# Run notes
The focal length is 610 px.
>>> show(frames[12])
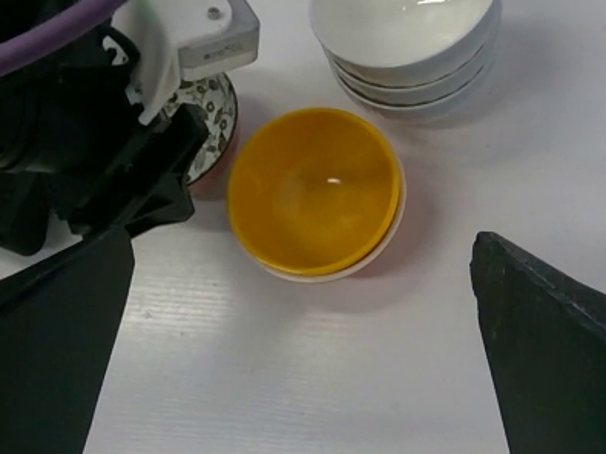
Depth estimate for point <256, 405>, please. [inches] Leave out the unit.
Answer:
16.4
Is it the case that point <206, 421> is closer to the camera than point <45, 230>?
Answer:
Yes.
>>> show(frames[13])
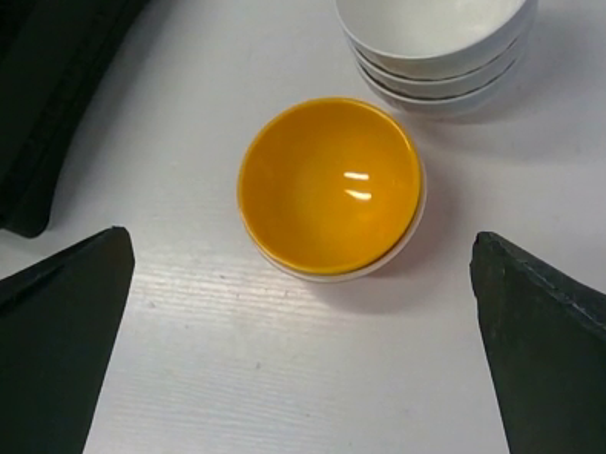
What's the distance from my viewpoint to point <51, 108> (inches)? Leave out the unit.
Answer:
17.8
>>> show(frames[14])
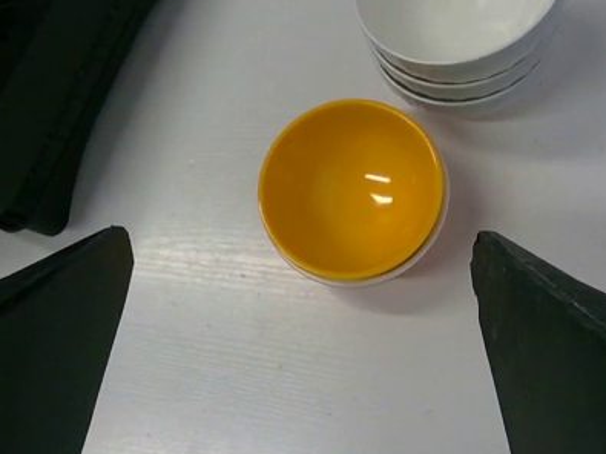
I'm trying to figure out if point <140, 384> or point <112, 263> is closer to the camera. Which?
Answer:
point <112, 263>
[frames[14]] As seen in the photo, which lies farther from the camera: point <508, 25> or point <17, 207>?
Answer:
point <17, 207>
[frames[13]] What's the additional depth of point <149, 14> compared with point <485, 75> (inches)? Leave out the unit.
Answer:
7.2
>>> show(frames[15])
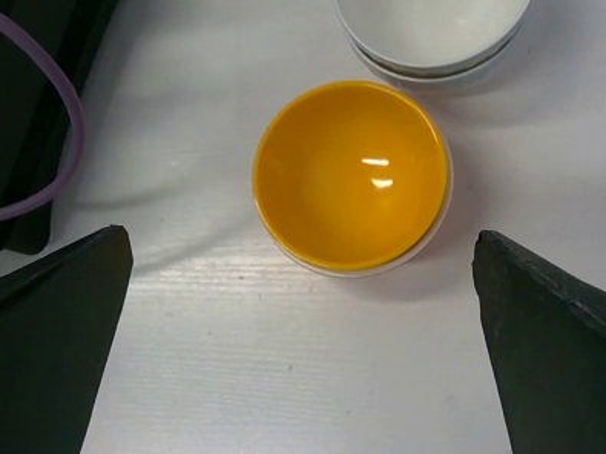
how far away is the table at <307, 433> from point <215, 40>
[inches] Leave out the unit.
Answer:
11.5
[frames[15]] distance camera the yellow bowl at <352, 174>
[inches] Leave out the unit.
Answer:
14.9
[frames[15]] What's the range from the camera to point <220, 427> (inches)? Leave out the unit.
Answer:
15.7
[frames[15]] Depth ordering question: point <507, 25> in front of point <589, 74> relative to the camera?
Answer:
Yes.
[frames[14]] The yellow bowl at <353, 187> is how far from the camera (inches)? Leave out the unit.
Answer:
15.5
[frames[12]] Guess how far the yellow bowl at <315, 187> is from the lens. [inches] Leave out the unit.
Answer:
16.5
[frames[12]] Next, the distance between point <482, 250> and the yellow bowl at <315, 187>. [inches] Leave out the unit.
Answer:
11.1
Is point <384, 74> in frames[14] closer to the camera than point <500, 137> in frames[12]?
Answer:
Yes.
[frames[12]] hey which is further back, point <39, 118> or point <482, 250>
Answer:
point <39, 118>
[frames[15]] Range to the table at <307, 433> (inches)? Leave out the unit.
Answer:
15.1
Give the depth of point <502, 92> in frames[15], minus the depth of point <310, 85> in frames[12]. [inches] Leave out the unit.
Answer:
-3.4
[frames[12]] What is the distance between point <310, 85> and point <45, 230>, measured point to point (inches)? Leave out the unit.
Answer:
9.7
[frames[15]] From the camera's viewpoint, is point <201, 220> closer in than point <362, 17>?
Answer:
No.
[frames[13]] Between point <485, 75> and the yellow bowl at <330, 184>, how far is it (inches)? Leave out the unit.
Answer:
4.7
